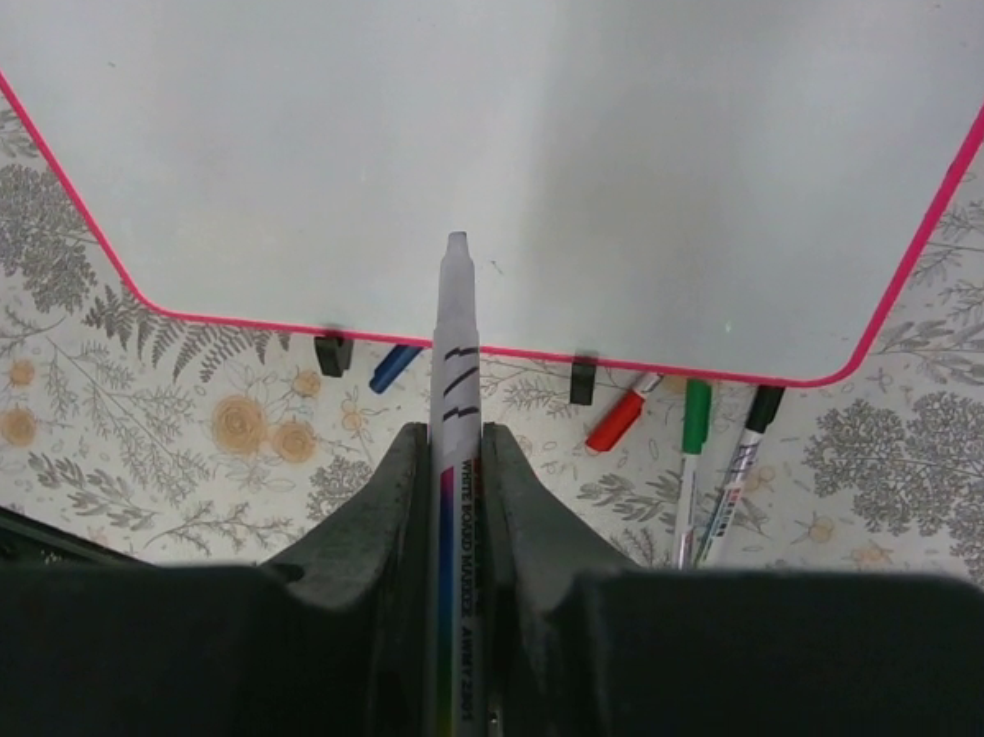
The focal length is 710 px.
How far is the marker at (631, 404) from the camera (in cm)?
40.9
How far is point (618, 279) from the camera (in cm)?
34.5
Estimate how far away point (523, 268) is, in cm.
35.1
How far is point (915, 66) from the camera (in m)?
0.241
